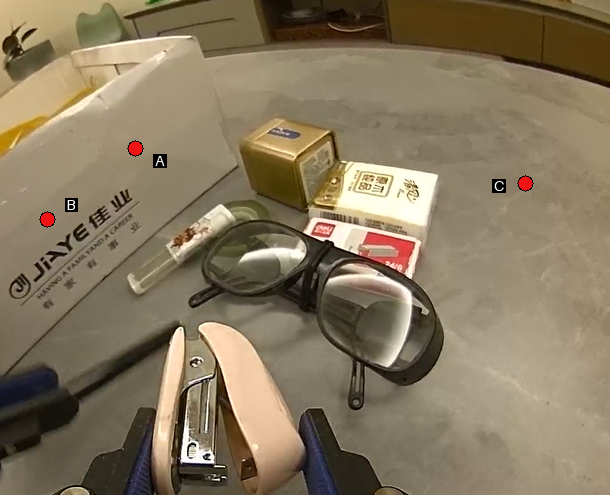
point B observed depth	0.214 m.
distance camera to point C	0.289 m.
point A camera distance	0.253 m.
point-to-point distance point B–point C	0.340 m.
